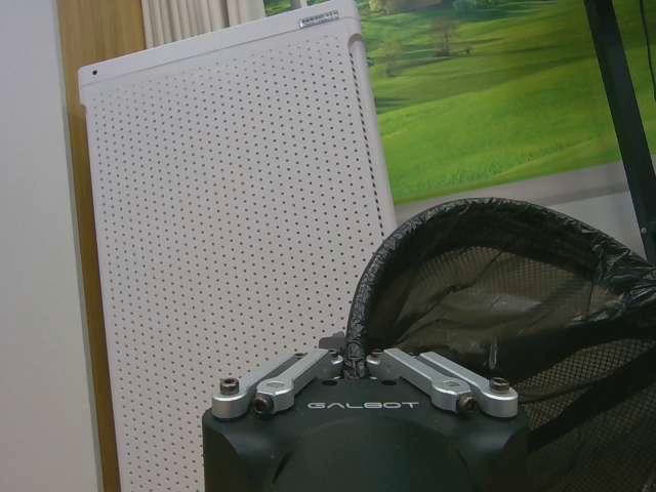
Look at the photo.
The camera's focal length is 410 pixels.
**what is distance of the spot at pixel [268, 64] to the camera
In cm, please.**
approximately 70.6 cm

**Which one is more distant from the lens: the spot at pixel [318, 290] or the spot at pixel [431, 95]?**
the spot at pixel [431, 95]

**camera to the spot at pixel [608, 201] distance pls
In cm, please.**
approximately 106.7 cm

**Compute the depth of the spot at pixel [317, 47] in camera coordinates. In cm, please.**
approximately 69.5 cm

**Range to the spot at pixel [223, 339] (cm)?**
approximately 67.5 cm

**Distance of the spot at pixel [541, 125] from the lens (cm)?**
approximately 110.7 cm

